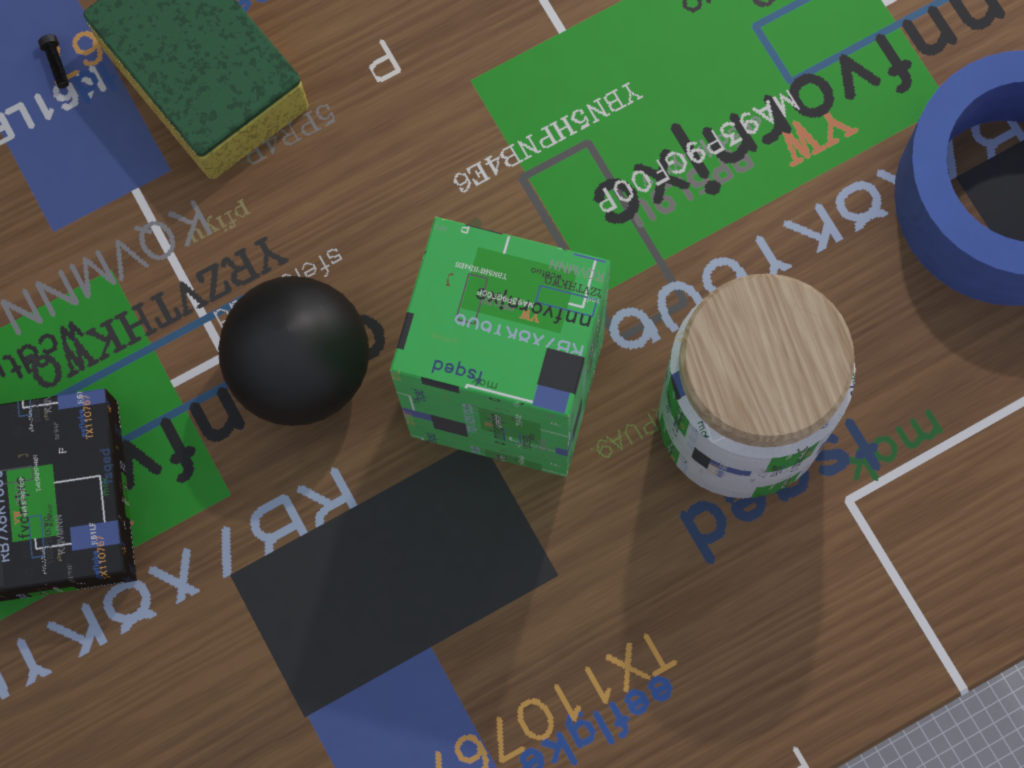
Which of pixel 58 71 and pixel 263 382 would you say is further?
pixel 58 71

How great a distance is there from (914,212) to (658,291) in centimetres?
12.1

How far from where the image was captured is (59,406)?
87.5cm

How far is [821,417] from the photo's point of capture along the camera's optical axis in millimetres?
779

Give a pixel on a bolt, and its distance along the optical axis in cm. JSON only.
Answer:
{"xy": [54, 59], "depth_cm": 93.8}

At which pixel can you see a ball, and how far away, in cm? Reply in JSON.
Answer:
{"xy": [293, 350], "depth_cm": 84.1}

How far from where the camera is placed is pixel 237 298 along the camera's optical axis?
3.004ft

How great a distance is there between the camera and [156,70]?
904 millimetres

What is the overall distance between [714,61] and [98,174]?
0.298m

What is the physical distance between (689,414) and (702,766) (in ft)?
0.547

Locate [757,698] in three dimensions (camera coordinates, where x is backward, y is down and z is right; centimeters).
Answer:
(-86.7, 13.9, 10.8)

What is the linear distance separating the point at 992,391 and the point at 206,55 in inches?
15.43

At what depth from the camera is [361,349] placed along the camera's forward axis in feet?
2.828

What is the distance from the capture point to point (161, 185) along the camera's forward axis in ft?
3.050

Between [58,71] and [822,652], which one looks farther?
[58,71]

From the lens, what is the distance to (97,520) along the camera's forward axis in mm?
863

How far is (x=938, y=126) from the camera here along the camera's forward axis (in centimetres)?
87.8

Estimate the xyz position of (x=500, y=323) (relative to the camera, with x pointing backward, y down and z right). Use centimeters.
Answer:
(-78.1, -2.4, -0.5)

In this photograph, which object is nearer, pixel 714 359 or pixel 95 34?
pixel 714 359
